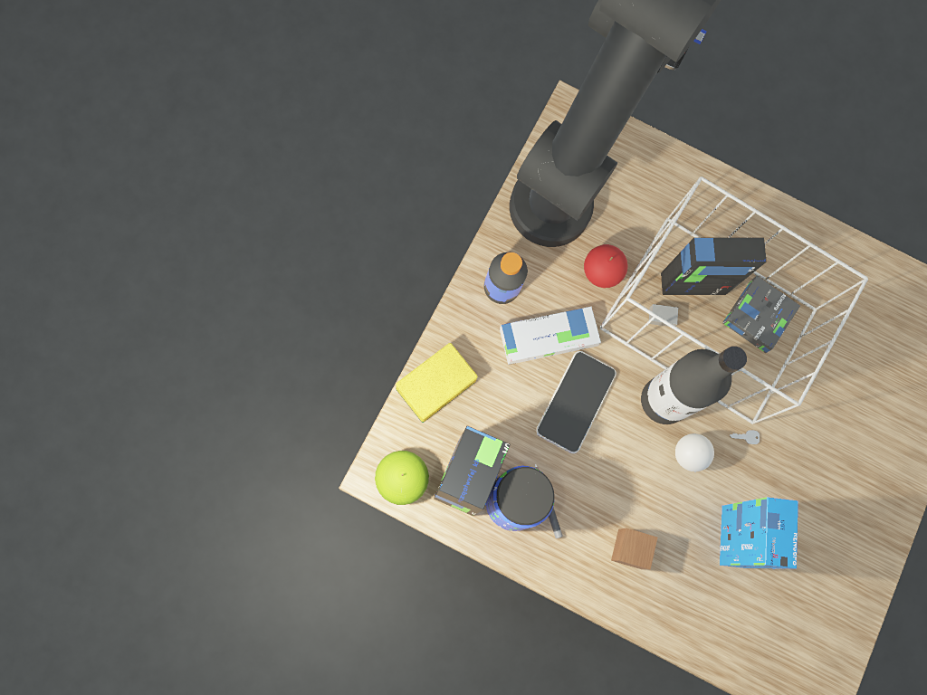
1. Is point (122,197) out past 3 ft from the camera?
yes
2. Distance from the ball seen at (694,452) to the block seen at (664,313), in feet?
about 0.7 ft
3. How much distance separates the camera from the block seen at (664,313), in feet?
about 4.8 ft
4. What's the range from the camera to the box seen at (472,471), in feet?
about 4.1 ft
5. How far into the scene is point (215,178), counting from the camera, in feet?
about 7.2 ft
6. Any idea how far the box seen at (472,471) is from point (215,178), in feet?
about 4.1 ft
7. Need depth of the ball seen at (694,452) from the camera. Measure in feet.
about 4.5 ft
